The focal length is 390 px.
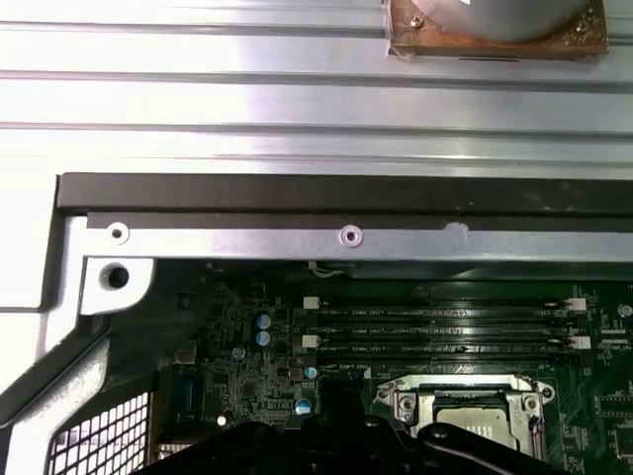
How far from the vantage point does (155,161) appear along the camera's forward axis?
261mm

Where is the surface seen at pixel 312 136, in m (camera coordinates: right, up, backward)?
(-0.002, 0.073, -0.267)

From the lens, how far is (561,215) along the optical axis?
86 millimetres

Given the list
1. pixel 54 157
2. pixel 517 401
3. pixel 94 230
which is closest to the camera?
pixel 94 230

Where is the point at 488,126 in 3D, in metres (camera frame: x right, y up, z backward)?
(0.120, 0.081, -0.271)

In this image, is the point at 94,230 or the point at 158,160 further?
the point at 158,160

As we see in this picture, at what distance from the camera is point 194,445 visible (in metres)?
0.097

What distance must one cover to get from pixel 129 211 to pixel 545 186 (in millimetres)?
91

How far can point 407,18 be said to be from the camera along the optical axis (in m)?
0.280

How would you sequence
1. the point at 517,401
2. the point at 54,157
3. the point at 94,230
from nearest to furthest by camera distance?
the point at 94,230 < the point at 517,401 < the point at 54,157

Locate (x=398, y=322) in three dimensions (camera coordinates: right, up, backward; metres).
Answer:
(0.048, -0.046, -0.228)

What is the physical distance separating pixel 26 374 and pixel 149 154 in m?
0.208

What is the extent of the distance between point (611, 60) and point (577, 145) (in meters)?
0.076

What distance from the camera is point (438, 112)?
0.893 feet

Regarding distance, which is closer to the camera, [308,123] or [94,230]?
[94,230]

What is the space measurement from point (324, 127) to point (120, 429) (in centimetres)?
20.9

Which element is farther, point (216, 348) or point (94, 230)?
point (216, 348)

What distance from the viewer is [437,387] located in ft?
0.724

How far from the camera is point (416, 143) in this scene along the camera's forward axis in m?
0.268

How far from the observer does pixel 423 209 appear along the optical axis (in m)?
0.085

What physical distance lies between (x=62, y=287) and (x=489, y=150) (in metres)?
0.264

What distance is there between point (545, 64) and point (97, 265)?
322mm

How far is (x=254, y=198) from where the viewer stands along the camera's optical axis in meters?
0.085
